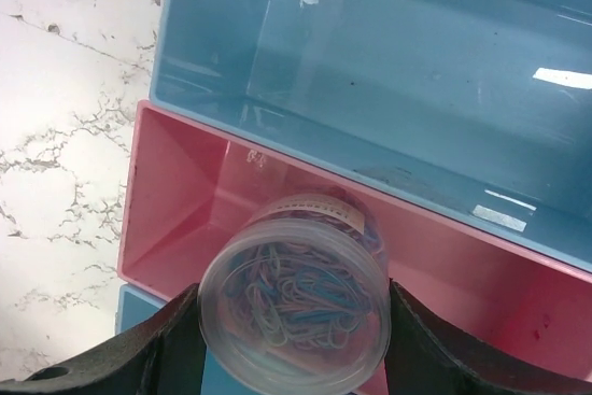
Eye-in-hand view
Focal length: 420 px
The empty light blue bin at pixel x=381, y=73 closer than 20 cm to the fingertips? Yes
